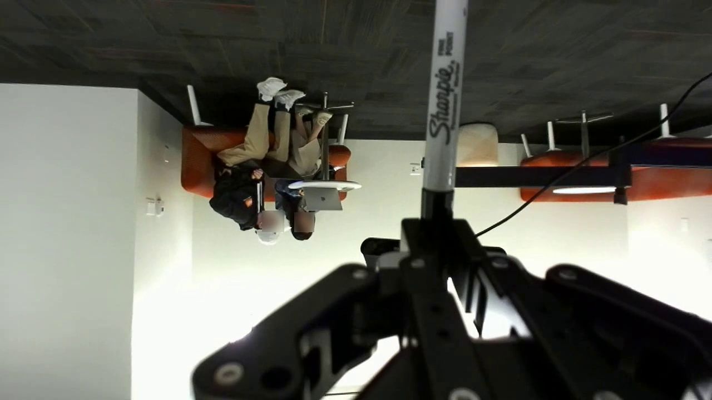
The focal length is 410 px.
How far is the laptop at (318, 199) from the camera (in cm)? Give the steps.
Actual size ≈ 32.4 cm
Opposite edges: (304, 199), (339, 199)
Size in the image = 339 − 304 = 35 px
Distance from the camera = focal length × actual size ÷ size in the image = 410 × 32.4 ÷ 35 = 379.5 cm
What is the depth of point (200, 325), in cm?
416.3
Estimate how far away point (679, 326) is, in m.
0.097
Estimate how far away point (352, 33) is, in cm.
234.5
